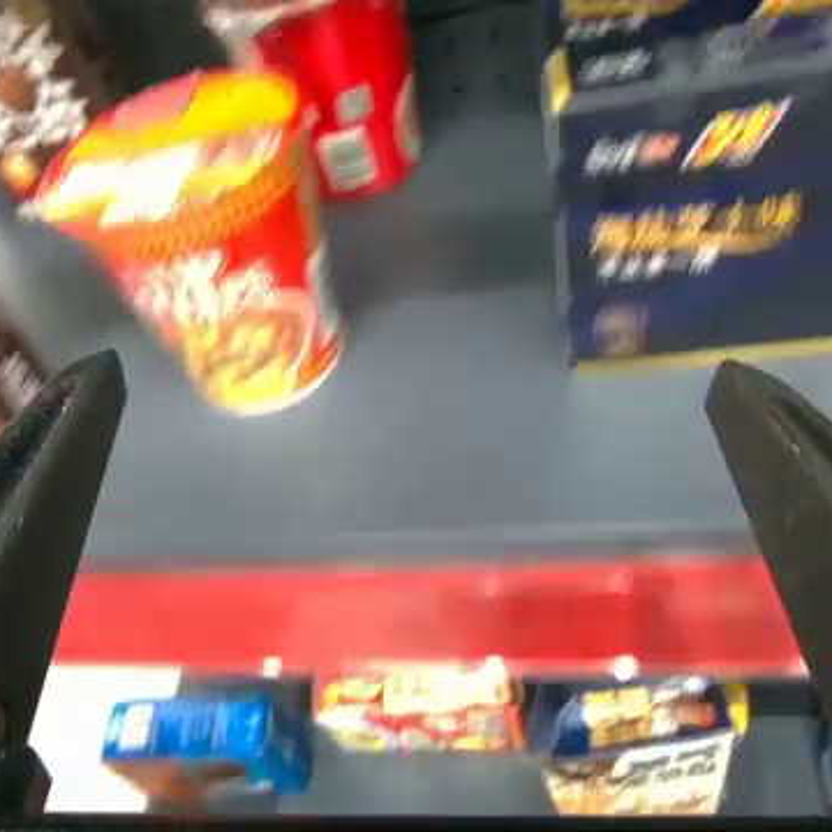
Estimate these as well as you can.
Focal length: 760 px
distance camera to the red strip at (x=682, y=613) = 23.3 centimetres.
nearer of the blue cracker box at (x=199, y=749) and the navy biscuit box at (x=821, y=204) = The navy biscuit box.
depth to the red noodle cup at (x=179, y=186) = 23.5 centimetres.
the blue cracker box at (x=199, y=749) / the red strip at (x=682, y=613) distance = 43.9 centimetres.
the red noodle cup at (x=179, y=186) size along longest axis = 12.1 centimetres.
